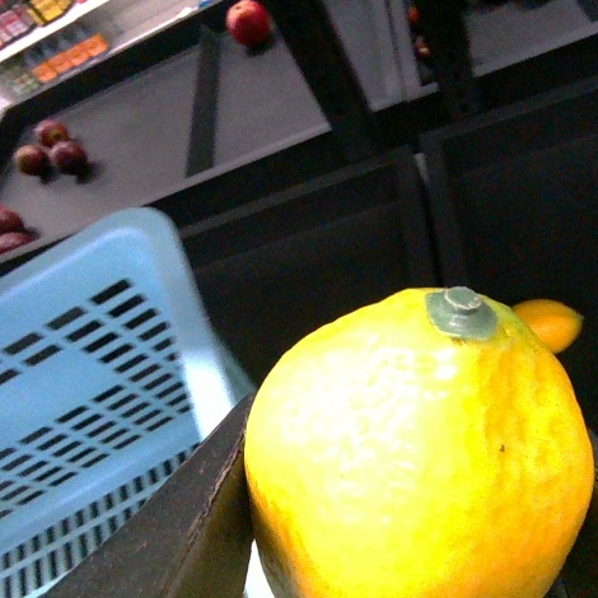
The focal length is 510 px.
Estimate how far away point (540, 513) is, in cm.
6.5
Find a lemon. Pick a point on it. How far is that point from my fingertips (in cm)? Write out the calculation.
Where the fingertips would meet: at (398, 412), depth ≈ 10.0 cm
Lemon: at (421, 447), depth ≈ 6.2 cm
Forward = object depth − fingertip depth = 6.2 − 10.0 = -3.8 cm
Right of the fingertips ≈ 0.0 cm
Down from the fingertips ≈ -0.4 cm
Straight-line distance = √(forward² + right² + down²) = √((-3.8)² + 0.0² + (-0.4)²) = 3.8 cm
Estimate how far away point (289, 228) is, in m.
0.755
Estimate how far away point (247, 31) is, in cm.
118.0
